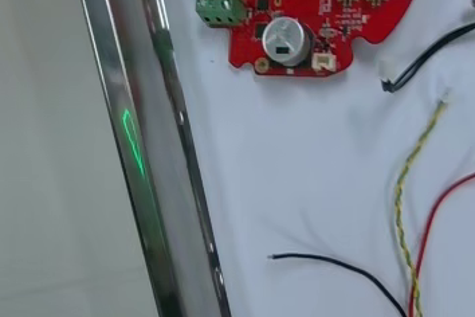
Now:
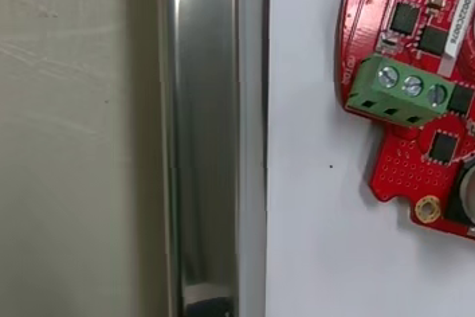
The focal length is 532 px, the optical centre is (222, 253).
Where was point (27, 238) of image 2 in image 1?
out of view
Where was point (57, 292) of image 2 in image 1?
out of view
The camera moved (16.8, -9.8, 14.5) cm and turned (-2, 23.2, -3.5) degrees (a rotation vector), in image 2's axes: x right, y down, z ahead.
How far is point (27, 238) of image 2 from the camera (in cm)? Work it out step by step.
Match in image 1: out of view, so can't triangulate
Depth ≈ 10.8 cm
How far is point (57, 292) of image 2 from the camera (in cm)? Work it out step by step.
Match in image 1: out of view, so can't triangulate
Depth ≈ 11.2 cm
